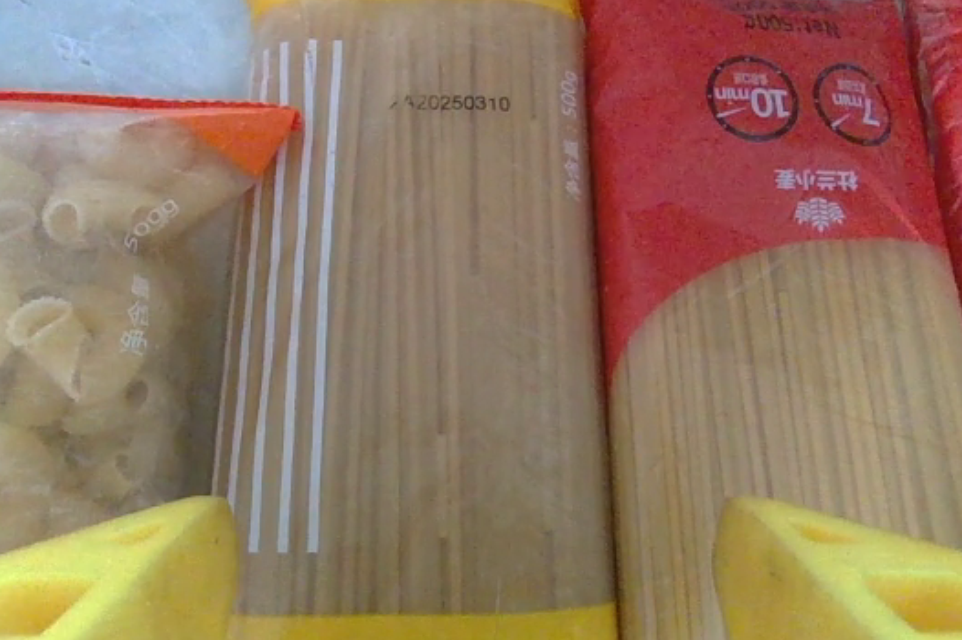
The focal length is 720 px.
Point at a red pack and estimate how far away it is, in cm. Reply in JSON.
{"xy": [756, 117], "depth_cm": 15.8}
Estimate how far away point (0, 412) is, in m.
0.119
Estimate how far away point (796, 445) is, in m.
0.141
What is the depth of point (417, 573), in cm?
13.0
